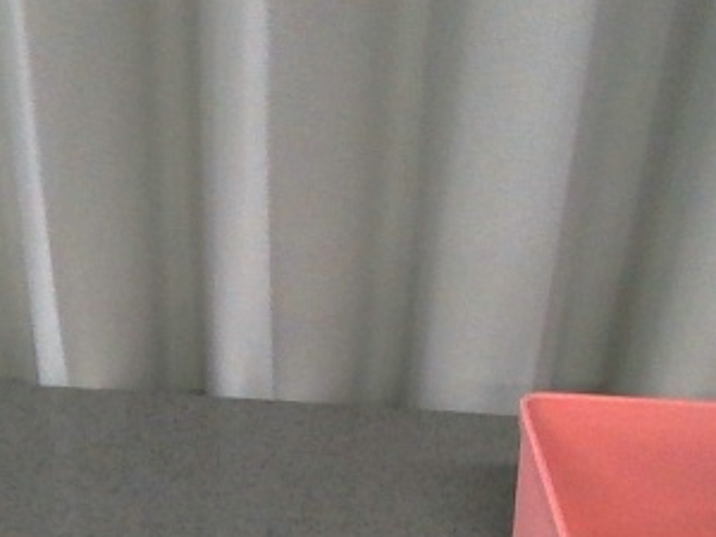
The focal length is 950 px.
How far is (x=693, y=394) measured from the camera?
2.329 ft

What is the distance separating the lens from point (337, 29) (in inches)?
24.58

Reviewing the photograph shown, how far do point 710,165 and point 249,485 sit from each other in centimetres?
37.0

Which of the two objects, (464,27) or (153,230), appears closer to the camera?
(464,27)

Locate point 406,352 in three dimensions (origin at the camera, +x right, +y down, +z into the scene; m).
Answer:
(0.037, 0.066, 0.750)

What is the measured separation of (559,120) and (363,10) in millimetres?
143

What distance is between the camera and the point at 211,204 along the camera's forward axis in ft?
2.246

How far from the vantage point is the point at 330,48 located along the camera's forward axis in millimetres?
626

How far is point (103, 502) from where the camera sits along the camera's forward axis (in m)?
0.598

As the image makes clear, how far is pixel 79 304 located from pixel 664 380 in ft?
1.437

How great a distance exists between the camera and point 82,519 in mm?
580

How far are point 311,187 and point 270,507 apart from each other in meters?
0.218

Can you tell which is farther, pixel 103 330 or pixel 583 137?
pixel 103 330

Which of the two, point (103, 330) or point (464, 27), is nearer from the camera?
point (464, 27)

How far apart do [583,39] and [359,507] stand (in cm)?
32.3

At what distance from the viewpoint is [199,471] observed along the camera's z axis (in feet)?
2.094

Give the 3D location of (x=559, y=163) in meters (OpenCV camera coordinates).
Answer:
(0.130, -0.067, 0.648)

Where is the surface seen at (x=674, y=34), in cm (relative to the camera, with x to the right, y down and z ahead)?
(19.9, -14.7, 64.7)

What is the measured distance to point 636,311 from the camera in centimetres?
72.9

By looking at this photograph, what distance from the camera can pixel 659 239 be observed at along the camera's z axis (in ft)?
2.297

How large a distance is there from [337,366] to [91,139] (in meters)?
0.248
